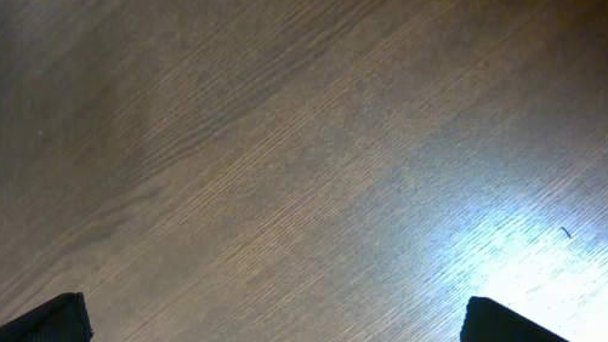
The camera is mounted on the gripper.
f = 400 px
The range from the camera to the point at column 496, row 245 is 307 mm.
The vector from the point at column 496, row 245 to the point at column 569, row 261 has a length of 55 mm.
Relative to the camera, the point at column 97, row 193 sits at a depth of 299 mm.
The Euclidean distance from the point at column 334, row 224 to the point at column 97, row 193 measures 187 mm.
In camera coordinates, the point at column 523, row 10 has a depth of 303 mm.
